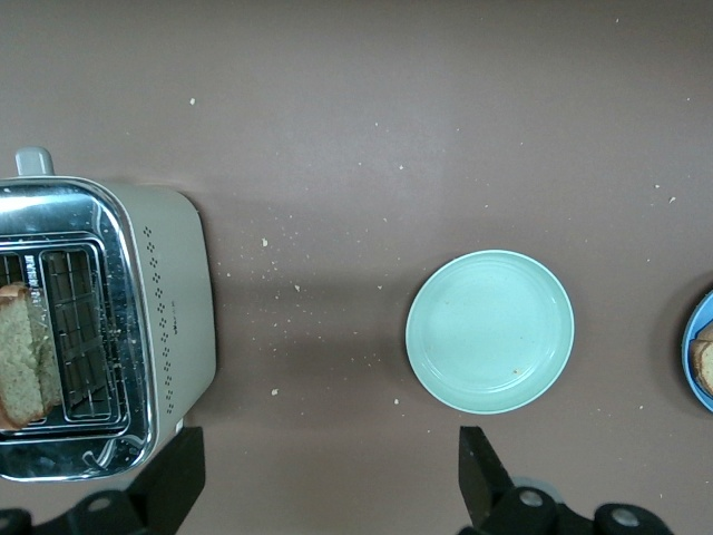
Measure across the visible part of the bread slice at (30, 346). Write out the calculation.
Real span ≈ 9.8 cm
Edge pixels: (30, 293), (30, 421)
Span in pixels = 421 − 293 = 128 px
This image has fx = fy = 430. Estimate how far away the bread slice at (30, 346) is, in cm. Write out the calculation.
Depth = focal length × real span ÷ span in pixels = 430 × 9.8 ÷ 128 = 32.9 cm
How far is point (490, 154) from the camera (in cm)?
49.8
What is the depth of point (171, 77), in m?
0.481
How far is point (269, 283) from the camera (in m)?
0.516
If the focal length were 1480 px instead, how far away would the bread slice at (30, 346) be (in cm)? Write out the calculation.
Depth = focal length × real span ÷ span in pixels = 1480 × 9.8 ÷ 128 = 113.3 cm
